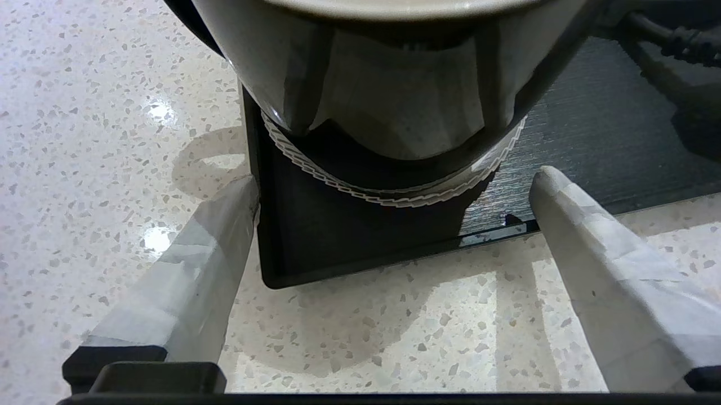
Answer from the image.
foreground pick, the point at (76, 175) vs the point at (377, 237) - the point at (377, 237)
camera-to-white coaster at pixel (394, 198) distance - 5.4 inches
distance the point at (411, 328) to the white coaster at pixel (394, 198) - 1.9 inches
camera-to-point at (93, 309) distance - 5.8 inches
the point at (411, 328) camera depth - 5.3 inches
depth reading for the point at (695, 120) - 6.0 inches
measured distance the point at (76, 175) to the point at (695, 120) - 10.8 inches
